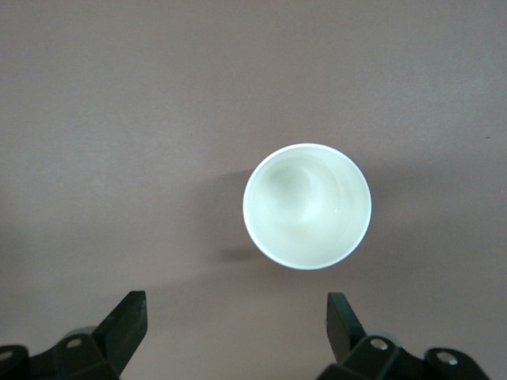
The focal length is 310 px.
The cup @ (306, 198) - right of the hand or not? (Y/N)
Y

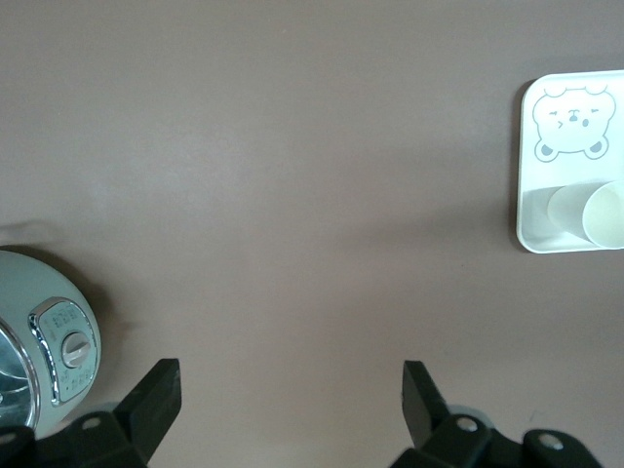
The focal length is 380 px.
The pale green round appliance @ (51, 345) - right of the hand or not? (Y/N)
N

